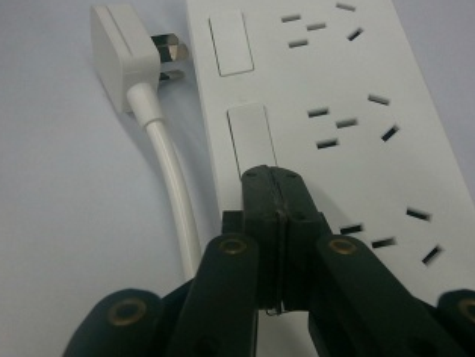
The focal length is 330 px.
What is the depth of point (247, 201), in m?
0.08
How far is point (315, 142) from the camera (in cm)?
11.8
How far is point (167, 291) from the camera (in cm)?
13.0
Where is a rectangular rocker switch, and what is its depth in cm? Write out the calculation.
Pixel: (250, 136)
Edge pixels: (233, 141), (270, 134)
Apparent span = √((270 − 233)² + (141 − 134)²) = 38 px
True span ≈ 1.4 cm
Distance from the camera = focal length × true span ÷ apparent span = 330 × 1.4 ÷ 38 = 12.2 cm
